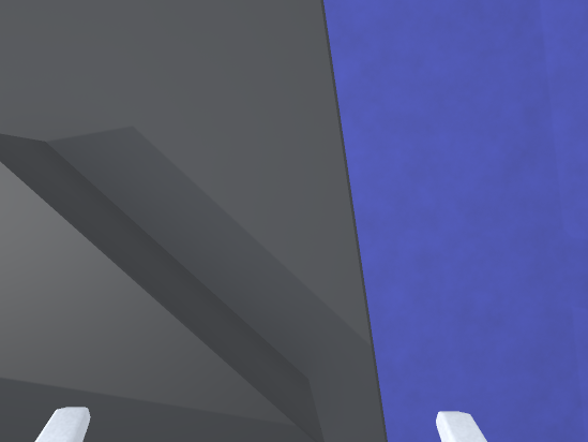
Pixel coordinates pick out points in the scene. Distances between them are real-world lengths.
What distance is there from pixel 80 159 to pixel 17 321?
10.7 cm

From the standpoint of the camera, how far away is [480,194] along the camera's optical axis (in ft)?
3.583

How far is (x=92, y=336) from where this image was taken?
0.207 meters

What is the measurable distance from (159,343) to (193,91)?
0.145 meters

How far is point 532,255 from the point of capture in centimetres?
111.3

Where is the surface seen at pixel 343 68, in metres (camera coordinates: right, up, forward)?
(0.103, 0.327, 1.045)

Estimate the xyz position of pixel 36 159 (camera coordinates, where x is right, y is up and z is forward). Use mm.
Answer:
(-129, 31, 234)

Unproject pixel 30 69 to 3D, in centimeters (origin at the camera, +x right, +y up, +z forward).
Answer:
(-15.1, 8.7, 26.9)

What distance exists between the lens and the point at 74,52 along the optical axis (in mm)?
270

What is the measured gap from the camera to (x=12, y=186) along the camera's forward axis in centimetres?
19.9

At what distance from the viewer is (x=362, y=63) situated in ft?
3.436

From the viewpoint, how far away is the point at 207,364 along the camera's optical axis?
0.695ft

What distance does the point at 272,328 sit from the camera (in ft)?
0.960

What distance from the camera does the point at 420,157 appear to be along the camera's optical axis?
1.074 metres
